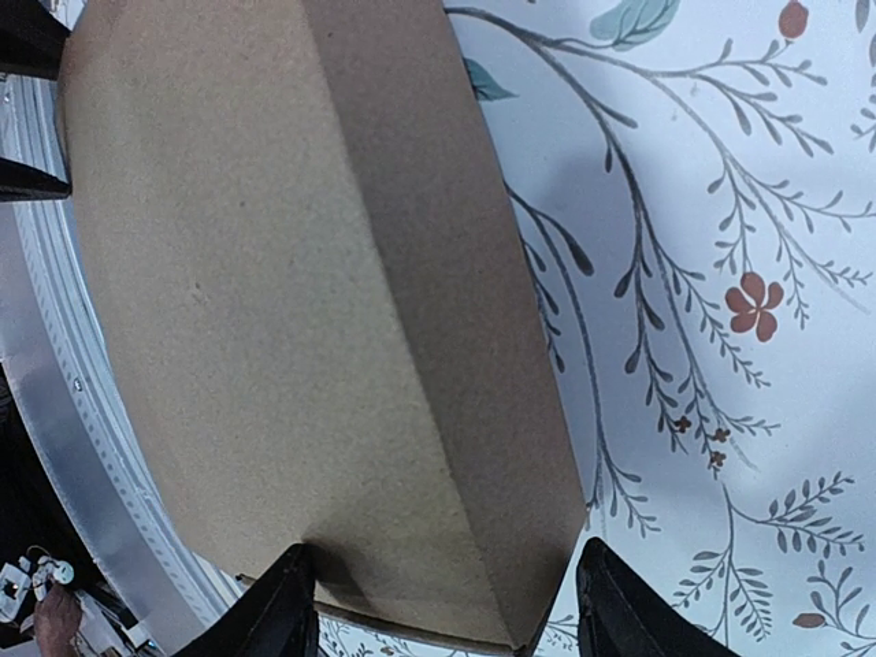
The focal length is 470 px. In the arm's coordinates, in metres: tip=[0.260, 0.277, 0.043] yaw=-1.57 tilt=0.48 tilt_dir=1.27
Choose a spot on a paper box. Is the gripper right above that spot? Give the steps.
Paper box: pixel (311, 286)
Where the gripper would land: (445, 566)
Offset right in the picture ≈ -0.012 m
Offset up in the picture ≈ 0.064 m
Picture right, in the arm's axes = (cos(yaw), sin(yaw)) = (cos(-1.57), sin(-1.57)) = (0.001, -1.000)
Picture up, in the arm's axes = (-sin(yaw), cos(yaw)) = (1.000, 0.001)
Move = offset right * picture right + offset up * picture up = -0.012 * (0.001, -1.000) + 0.064 * (1.000, 0.001) = (0.064, 0.012) m
Goal = tip + move = (0.260, 0.277) + (0.064, 0.012) = (0.324, 0.289) m
Length of the move = sqrt(0.064^2 + 0.012^2) = 0.065 m
Lined up (within 0.02 m)? 0.065 >= 0.02, so no
